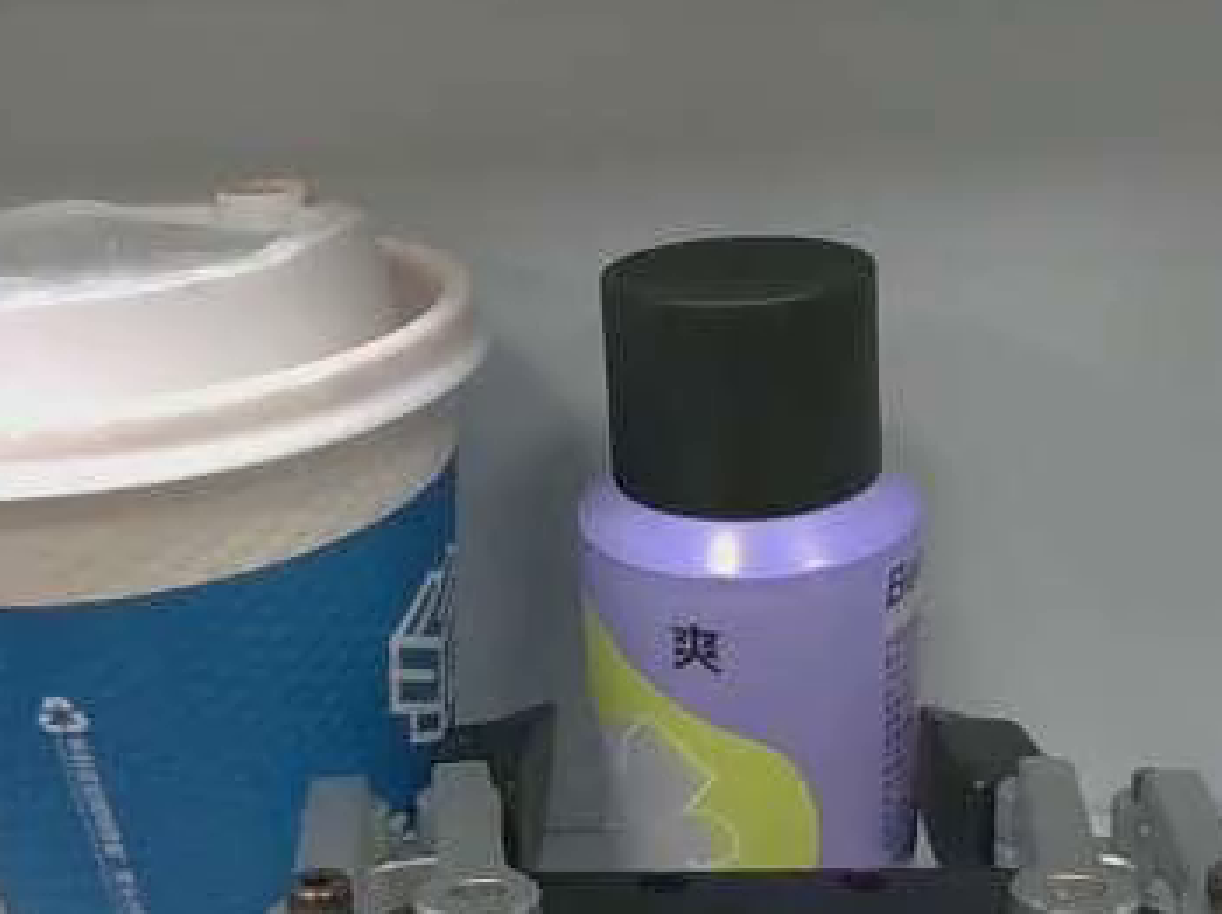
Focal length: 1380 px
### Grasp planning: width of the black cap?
33 mm

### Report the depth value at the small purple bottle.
164 mm

